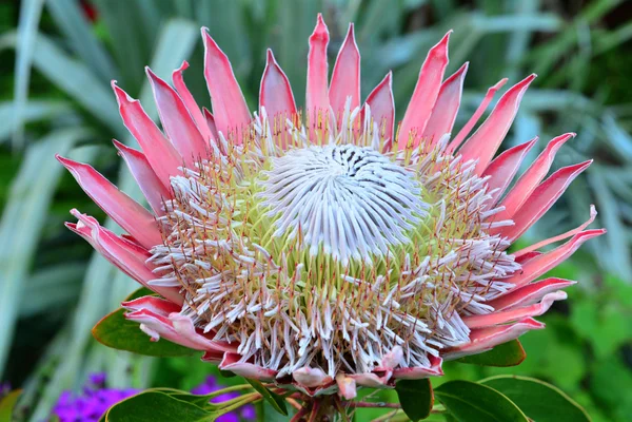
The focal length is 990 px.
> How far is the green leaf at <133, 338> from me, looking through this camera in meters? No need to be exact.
0.34
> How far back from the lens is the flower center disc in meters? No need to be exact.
0.35
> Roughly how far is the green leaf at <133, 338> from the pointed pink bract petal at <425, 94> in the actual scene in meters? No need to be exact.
0.14
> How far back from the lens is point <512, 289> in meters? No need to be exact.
0.33
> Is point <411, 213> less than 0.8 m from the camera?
yes
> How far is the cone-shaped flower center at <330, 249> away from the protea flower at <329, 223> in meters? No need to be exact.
0.01
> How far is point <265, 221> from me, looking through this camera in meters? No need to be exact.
0.35
